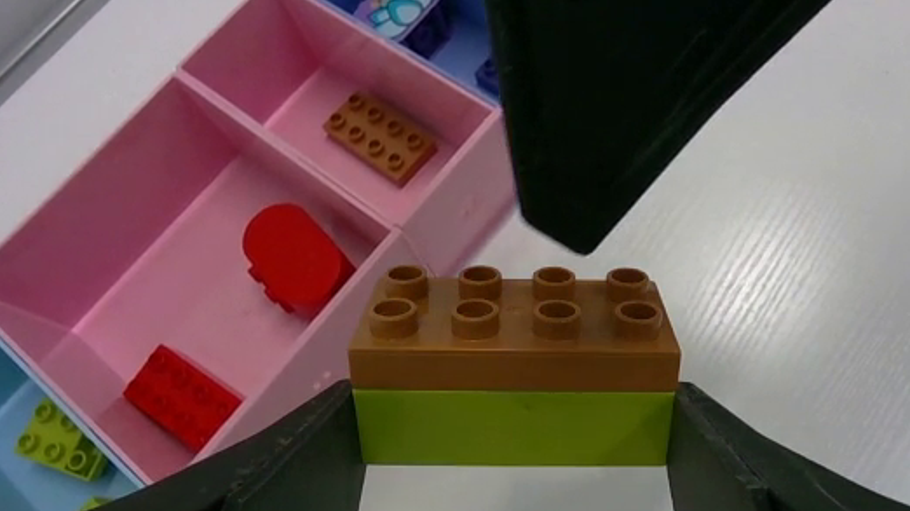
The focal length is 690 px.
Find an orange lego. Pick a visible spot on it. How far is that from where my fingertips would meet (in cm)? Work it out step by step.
Where the fingertips would meet: pixel (515, 400), depth ≈ 14.9 cm
Orange lego: pixel (379, 135), depth ≈ 39.3 cm
Ahead = object depth - fingertip depth = 39.3 - 14.9 = 24.4 cm
Right of the fingertips ≈ -9.0 cm
Down from the fingertips ≈ -12.2 cm
Total distance = √(ahead² + right² + down²) = √(24.4² + (-9.0)² + (-12.2)²) = 28.7 cm
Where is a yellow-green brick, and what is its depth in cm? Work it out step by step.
Position in the image: (407, 426)
Edge pixels: (359, 426), (668, 430)
Span in the image = √((668 - 359)² + (430 - 426)²) = 309 px
True span ≈ 6.2 cm
Depth = focal length · true span / span in the image = 690 · 6.2 / 309 = 13.8 cm
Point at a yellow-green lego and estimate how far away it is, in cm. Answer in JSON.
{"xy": [54, 443], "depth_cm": 33.8}
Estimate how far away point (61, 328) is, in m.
0.376
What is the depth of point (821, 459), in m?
0.315
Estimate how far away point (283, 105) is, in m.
0.419
